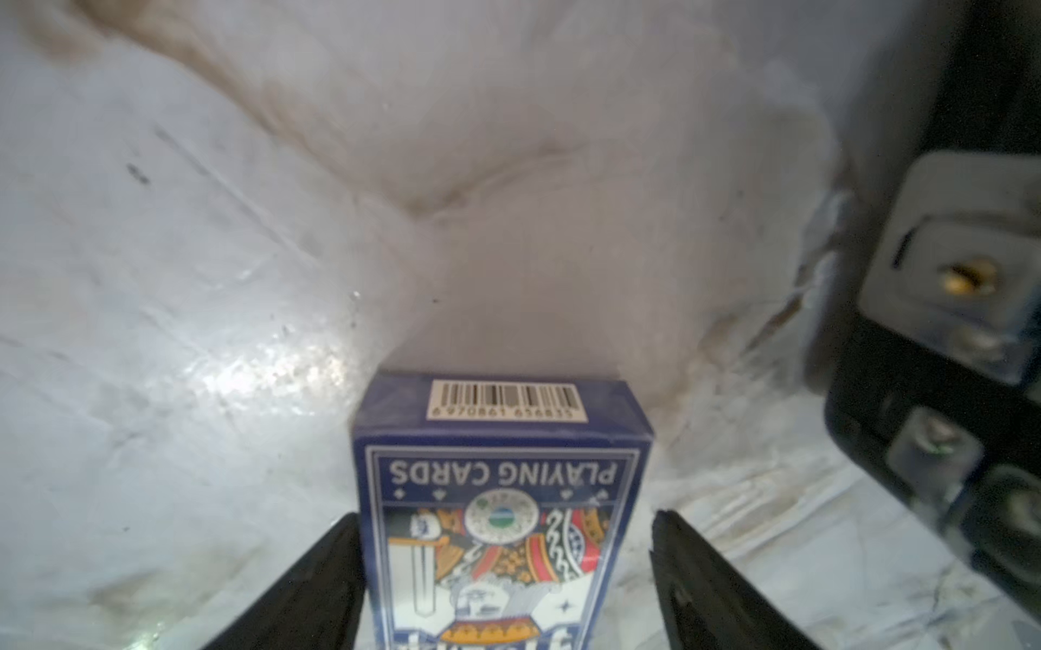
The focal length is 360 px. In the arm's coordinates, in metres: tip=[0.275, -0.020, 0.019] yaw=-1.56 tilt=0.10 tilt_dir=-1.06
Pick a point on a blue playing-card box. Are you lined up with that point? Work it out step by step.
Blue playing-card box: pixel (500, 468)
Where the gripper would land: (515, 530)
Offset right in the image ≈ -0.005 m
Offset up in the image ≈ 0.034 m
Image right, in the arm's axes = (cos(yaw), sin(yaw)) = (cos(-1.56), sin(-1.56)) = (0.011, -1.000)
Image up, in the arm's axes = (-sin(yaw), cos(yaw)) = (1.000, 0.011)
Move = offset right × image right + offset up × image up = -0.005 × (0.011, -1.000) + 0.034 × (1.000, 0.011) = (0.034, 0.005) m
New position = tip + move = (0.275, -0.020) + (0.034, 0.005) = (0.309, -0.015) m
Distance to move = √(0.034² + 0.005²) = 0.034 m
Lined up (within 0.02 m)? 0.034 ≥ 0.02, so no
